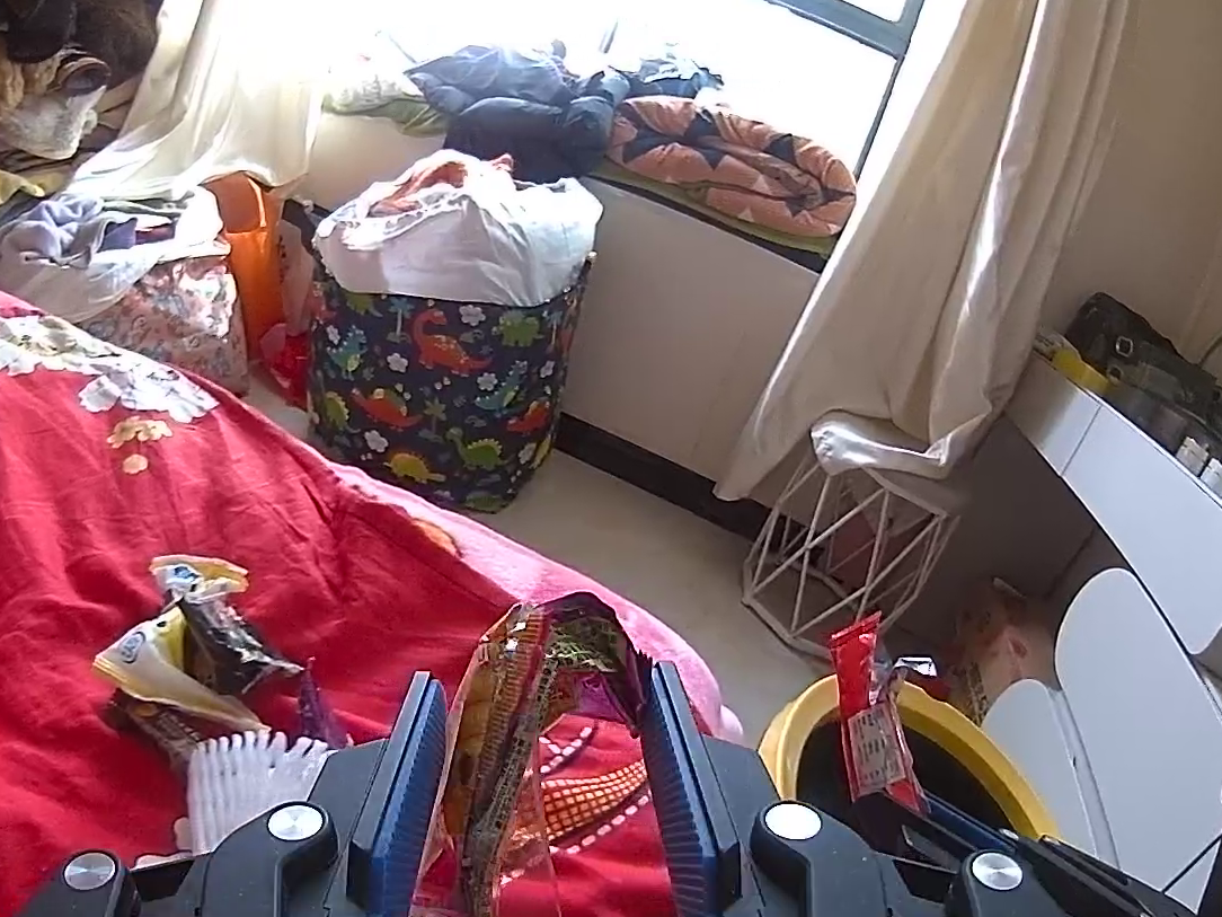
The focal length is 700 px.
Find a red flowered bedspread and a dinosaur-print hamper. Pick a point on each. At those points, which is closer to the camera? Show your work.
Red flowered bedspread: at (6, 530), depth: about 28.3 cm
Dinosaur-print hamper: at (432, 393), depth: about 119.2 cm
Comparison: 28.3 < 119.2
Closer: red flowered bedspread
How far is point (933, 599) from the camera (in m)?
1.389
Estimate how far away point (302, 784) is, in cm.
21.5
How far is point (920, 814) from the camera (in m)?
0.170
